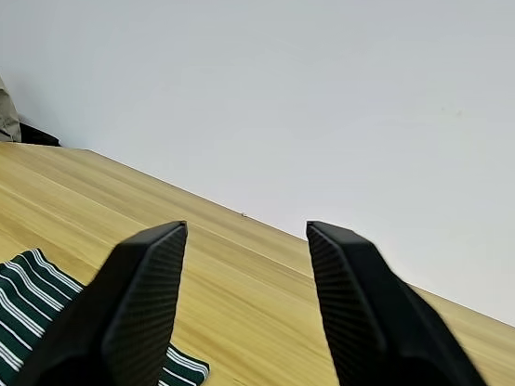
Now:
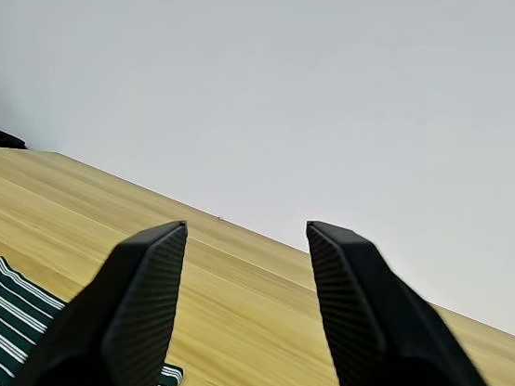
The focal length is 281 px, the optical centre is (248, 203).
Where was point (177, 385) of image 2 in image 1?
[203, 380]
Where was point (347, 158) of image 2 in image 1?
[376, 154]
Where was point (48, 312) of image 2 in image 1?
hidden
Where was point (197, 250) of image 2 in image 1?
[221, 246]
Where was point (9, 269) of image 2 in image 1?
[45, 261]
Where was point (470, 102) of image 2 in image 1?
[512, 95]
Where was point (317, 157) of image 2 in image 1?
[344, 153]
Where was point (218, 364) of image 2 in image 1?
[243, 361]
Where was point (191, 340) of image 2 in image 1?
[217, 335]
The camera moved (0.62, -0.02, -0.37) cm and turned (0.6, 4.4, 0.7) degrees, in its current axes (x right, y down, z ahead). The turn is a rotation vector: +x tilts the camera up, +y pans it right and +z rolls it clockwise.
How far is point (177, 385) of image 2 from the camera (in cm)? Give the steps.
Match in image 1: (203, 380)
Lens distortion: small
Corrected for the turn = (203, 380) rotated by (-0.6, -4.4, -0.7) degrees = (182, 388)
Shift in x = 182 - 177 = 5 px, too small to triangulate
Estimated depth ≈ 28.6 cm
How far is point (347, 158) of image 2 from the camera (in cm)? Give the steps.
Match in image 1: (376, 154)
Lens distortion: small
Corrected for the turn = (376, 154) rotated by (-0.6, -4.4, -0.7) degrees = (350, 157)
Shift in x = 350 - 347 = 3 px, too small to triangulate
Estimated depth ≈ 71.3 cm
